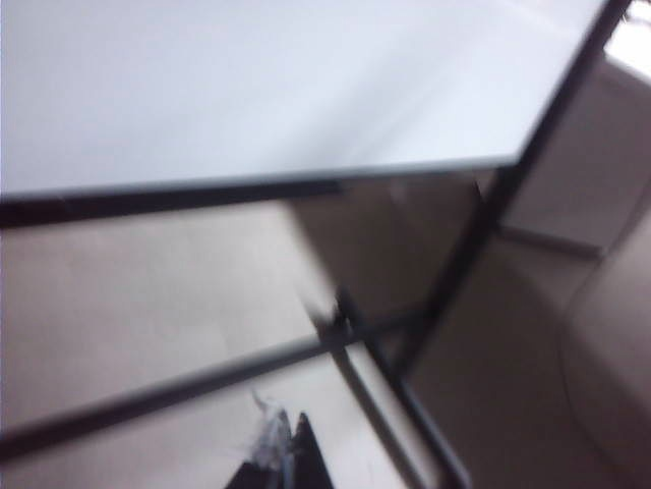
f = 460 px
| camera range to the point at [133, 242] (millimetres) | 1351 |
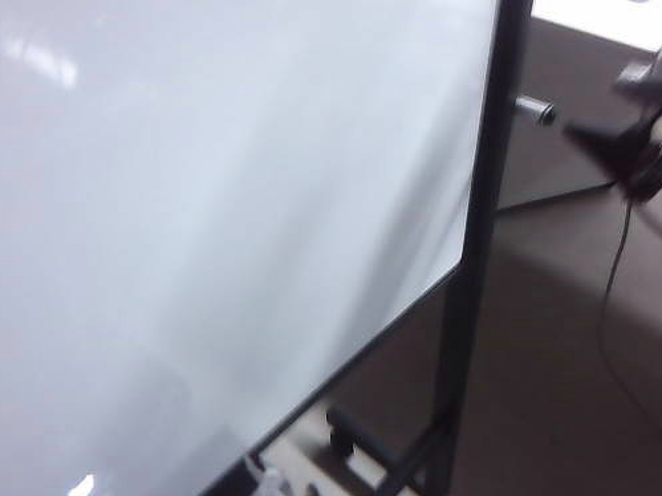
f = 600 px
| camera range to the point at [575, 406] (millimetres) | 1311 |
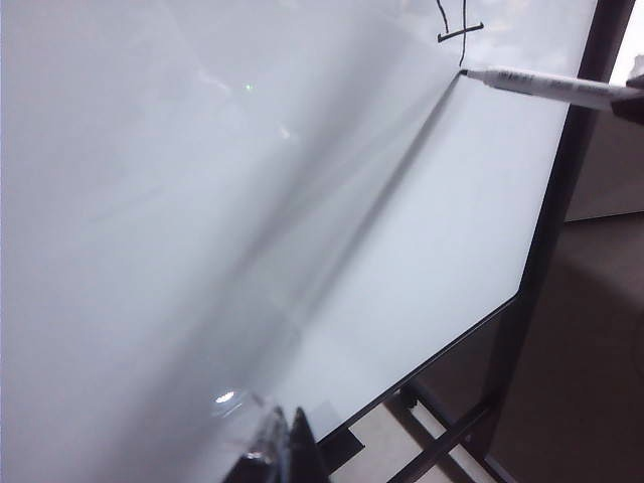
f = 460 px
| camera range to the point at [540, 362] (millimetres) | 1328 |
